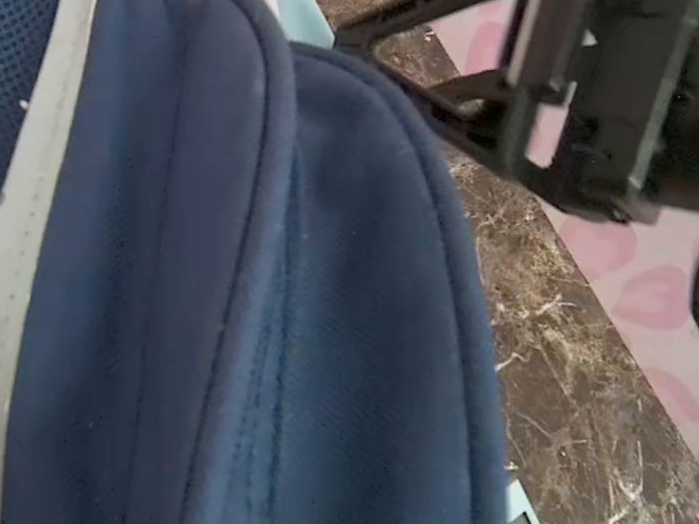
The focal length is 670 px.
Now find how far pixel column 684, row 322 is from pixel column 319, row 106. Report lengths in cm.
Just about 63.7 cm.
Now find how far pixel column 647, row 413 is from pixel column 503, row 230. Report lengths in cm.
Just about 17.9 cm.
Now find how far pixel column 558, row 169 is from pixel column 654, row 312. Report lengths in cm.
Just about 51.2 cm.
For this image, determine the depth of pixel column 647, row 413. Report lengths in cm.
Its depth is about 62.4 cm.
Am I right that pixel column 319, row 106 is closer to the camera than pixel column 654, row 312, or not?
yes
